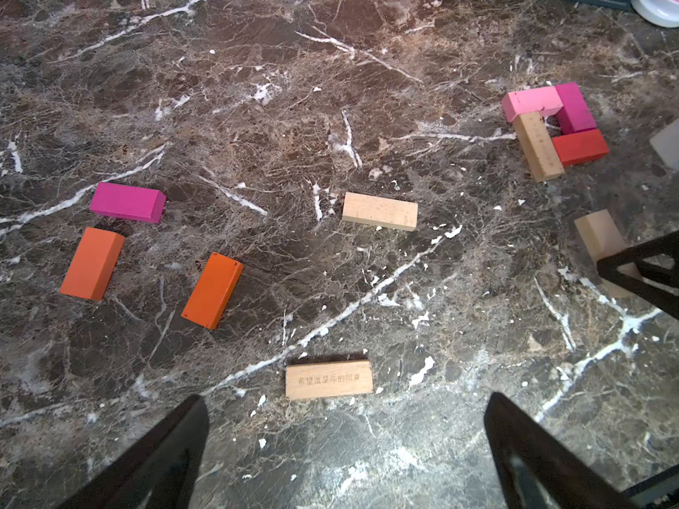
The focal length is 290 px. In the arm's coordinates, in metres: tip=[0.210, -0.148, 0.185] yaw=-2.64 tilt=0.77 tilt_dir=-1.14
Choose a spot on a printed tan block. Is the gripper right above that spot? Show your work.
Printed tan block: pixel (328, 380)
Spot straight below the gripper: (331, 368)
Offset right in the picture ≈ -0.003 m
Offset up in the picture ≈ -0.009 m
Picture right, in the arm's axes = (cos(yaw), sin(yaw)) = (cos(-2.64), sin(-2.64)) = (-0.877, -0.481)
Picture up, in the arm's axes = (-sin(yaw), cos(yaw)) = (0.481, -0.877)
Move = offset right * picture right + offset up * picture up = -0.003 * (-0.877, -0.481) + (-0.009) * (0.481, -0.877) = (-0.002, 0.009) m
Target = tip + move = (0.210, -0.148) + (-0.002, 0.009) = (0.208, -0.139) m
Distance to move = sqrt((-0.002)^2 + 0.009^2) = 0.009 m
Lined up (within 0.02 m)? 0.009 < 0.02, so yes
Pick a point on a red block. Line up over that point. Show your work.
Red block: pixel (580, 147)
Spot straight below the gripper: (331, 368)
Offset right in the picture ≈ 0.275 m
Offset up in the picture ≈ 0.213 m
Picture right, in the arm's axes = (cos(yaw), sin(yaw)) = (cos(-2.64), sin(-2.64)) = (-0.877, -0.481)
Picture up, in the arm's axes = (-sin(yaw), cos(yaw)) = (0.481, -0.877)
Move = offset right * picture right + offset up * picture up = 0.275 * (-0.877, -0.481) + 0.213 * (0.481, -0.877) = (-0.139, -0.319) m
Target = tip + move = (0.210, -0.148) + (-0.139, -0.319) = (0.071, -0.467) m
Distance to move = sqrt((-0.139)^2 + (-0.319)^2) = 0.348 m
Lined up already (within 0.02 m)? 0.348 >= 0.02, so no
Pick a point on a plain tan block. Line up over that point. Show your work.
Plain tan block: pixel (379, 211)
Spot straight below the gripper: (331, 368)
Offset right in the picture ≈ 0.046 m
Offset up in the picture ≈ 0.139 m
Picture right, in the arm's axes = (cos(yaw), sin(yaw)) = (cos(-2.64), sin(-2.64)) = (-0.877, -0.481)
Picture up, in the arm's axes = (-sin(yaw), cos(yaw)) = (0.481, -0.877)
Move = offset right * picture right + offset up * picture up = 0.046 * (-0.877, -0.481) + 0.139 * (0.481, -0.877) = (0.027, -0.144) m
Target = tip + move = (0.210, -0.148) + (0.027, -0.144) = (0.237, -0.292) m
Distance to move = sqrt(0.027^2 + (-0.144)^2) = 0.147 m
Lined up already (within 0.02 m)? 0.147 >= 0.02, so no
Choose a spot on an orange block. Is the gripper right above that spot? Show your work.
Orange block: pixel (92, 264)
Spot straight below the gripper: (331, 368)
Offset right in the picture ≈ -0.220 m
Offset up in the picture ≈ 0.085 m
Picture right, in the arm's axes = (cos(yaw), sin(yaw)) = (cos(-2.64), sin(-2.64)) = (-0.877, -0.481)
Picture up, in the arm's axes = (-sin(yaw), cos(yaw)) = (0.481, -0.877)
Move = offset right * picture right + offset up * picture up = -0.220 * (-0.877, -0.481) + 0.085 * (0.481, -0.877) = (0.234, 0.031) m
Target = tip + move = (0.210, -0.148) + (0.234, 0.031) = (0.444, -0.117) m
Distance to move = sqrt(0.234^2 + 0.031^2) = 0.236 m
Lined up (within 0.02 m)? 0.236 >= 0.02, so no
